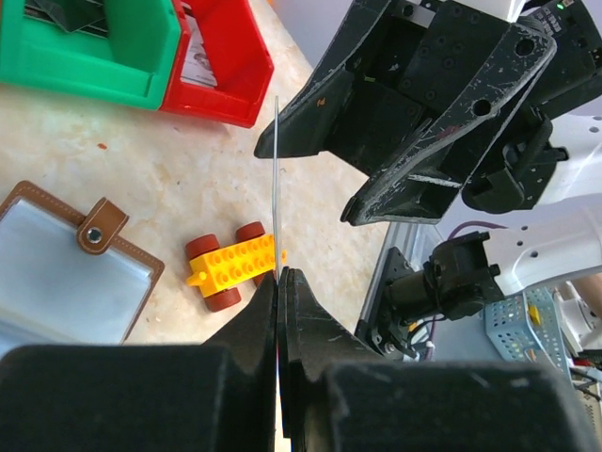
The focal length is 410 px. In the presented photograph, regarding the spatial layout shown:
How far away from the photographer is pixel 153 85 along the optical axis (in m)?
0.321

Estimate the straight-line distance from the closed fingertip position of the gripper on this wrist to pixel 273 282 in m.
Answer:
0.018

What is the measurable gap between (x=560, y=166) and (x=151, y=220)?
32.3cm

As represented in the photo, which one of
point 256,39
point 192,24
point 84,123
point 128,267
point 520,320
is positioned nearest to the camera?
point 128,267

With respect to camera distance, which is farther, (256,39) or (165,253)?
(256,39)

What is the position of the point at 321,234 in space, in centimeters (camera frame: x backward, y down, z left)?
(-51.5, 1.0, -2.5)

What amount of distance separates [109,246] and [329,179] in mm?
379

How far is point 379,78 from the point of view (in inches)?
9.22

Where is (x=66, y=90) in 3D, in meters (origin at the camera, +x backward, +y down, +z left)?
(-0.277, -0.095, 0.165)

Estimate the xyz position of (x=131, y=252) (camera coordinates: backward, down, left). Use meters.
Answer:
(-0.270, 0.018, 0.115)

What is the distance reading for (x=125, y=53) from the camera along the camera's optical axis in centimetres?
34.0

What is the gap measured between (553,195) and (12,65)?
15.94 inches

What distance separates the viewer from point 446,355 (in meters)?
0.654

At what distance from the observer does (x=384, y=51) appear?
23.1cm

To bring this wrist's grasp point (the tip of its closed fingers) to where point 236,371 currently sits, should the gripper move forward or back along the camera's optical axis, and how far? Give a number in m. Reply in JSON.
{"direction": "back", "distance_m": 0.114}

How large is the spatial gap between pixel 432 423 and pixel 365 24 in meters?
0.217

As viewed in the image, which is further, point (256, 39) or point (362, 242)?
point (362, 242)

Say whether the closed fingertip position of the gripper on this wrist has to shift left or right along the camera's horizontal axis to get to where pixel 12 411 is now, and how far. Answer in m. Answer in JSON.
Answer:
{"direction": "left", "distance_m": 0.016}

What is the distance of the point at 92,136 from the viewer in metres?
0.313

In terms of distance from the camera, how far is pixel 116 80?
29.9 cm

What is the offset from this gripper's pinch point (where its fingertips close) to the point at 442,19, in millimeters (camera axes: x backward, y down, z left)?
(-61, -125, -78)

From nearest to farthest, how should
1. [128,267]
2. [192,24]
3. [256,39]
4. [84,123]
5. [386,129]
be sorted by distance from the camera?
[386,129]
[128,267]
[84,123]
[256,39]
[192,24]

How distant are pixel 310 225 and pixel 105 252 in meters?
0.280

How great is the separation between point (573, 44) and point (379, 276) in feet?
1.263

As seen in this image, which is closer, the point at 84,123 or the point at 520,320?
the point at 84,123

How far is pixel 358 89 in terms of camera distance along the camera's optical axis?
23.5 cm

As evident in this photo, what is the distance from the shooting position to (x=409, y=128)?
0.755 ft
